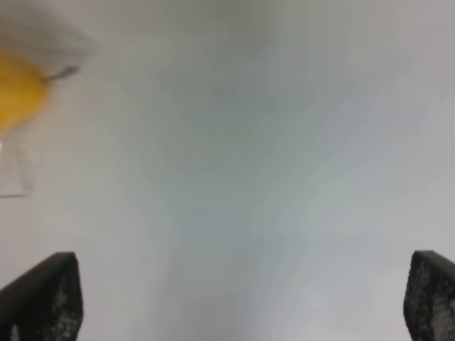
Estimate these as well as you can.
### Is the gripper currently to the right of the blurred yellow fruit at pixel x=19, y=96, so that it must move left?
Yes

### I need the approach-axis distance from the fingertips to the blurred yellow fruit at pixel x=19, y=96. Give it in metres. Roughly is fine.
About 0.17 m

